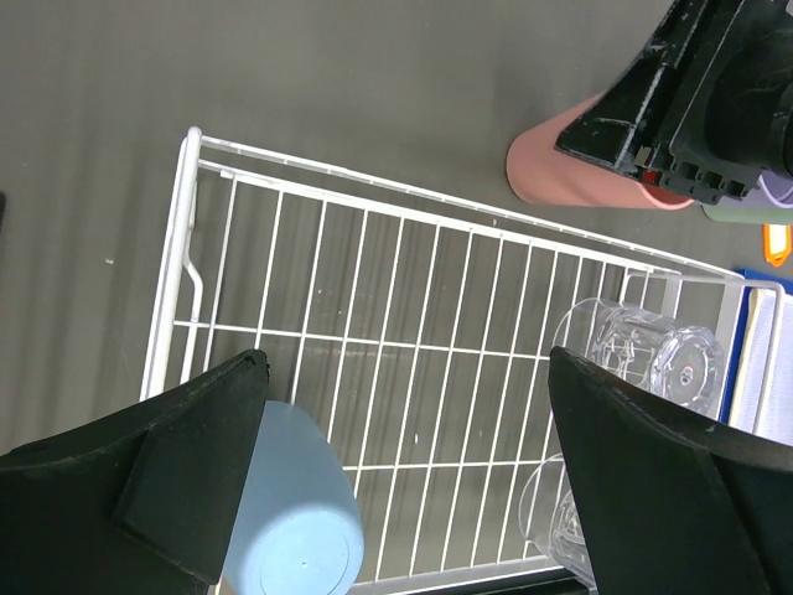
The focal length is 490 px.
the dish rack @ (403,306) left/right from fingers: 0.2cm left.
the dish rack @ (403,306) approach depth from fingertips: 15.1cm.
